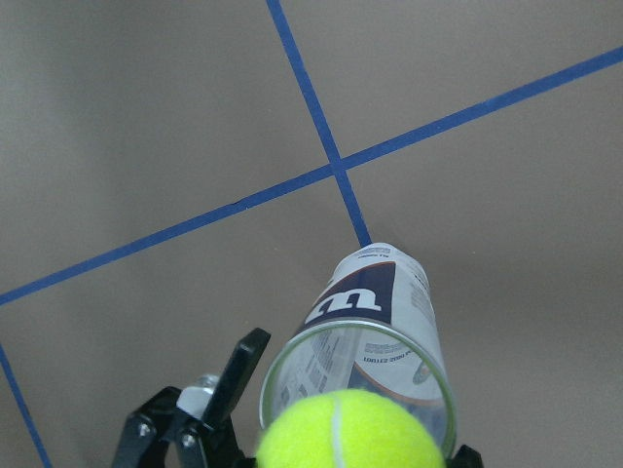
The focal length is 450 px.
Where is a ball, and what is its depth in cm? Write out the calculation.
Pixel: (343, 428)
Opposite edges: (268, 428), (424, 428)
Size in the image = 424 - 268 = 156 px
Real size ≈ 5.1 cm
Depth = focal length × real size / size in the image = 450 × 5.1 / 156 = 14.7 cm
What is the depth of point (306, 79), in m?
0.364
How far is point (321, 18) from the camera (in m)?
0.355
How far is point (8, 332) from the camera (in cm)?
46.0
